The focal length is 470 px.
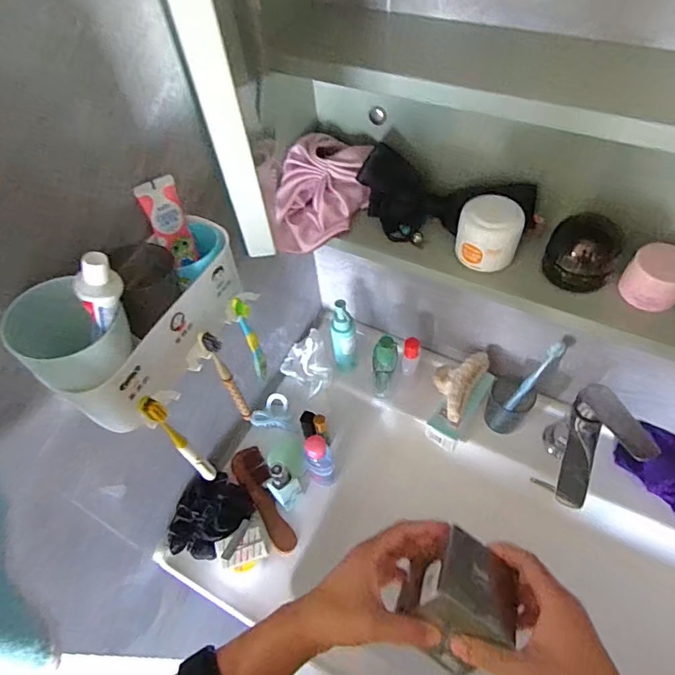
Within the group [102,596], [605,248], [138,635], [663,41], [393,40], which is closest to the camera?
[663,41]

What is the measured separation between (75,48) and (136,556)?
23.12 inches

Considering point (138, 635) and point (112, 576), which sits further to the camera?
point (138, 635)

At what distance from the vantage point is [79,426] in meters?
0.46

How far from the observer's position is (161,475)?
2.057 feet

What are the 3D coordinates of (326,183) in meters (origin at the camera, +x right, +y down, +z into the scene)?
(-0.012, -0.165, 0.506)

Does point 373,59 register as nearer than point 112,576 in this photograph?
Yes

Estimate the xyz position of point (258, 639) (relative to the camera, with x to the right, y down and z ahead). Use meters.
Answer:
(-0.061, 0.233, 0.364)

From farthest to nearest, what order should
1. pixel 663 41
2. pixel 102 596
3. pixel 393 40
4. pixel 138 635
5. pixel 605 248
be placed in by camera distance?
pixel 138 635 → pixel 102 596 → pixel 393 40 → pixel 605 248 → pixel 663 41

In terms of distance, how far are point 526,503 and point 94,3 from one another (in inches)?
33.32

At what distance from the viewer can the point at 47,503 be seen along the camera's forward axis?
45.4cm

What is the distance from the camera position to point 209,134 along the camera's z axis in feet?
0.77

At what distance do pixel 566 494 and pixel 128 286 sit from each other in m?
0.54

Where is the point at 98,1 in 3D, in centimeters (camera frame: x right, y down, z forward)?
(-17.1, -24.0, 33.5)

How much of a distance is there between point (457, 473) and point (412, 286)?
1.158 feet

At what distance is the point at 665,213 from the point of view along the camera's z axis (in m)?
0.43

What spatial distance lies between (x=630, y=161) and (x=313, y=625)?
47.0cm

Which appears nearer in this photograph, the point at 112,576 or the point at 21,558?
the point at 21,558

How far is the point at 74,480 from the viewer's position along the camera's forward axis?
48.1 centimetres

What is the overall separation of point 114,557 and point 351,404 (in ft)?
1.28

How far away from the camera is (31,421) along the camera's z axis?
0.41 metres

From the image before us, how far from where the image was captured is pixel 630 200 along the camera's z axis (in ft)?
1.43

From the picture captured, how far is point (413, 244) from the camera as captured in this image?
1.634 ft
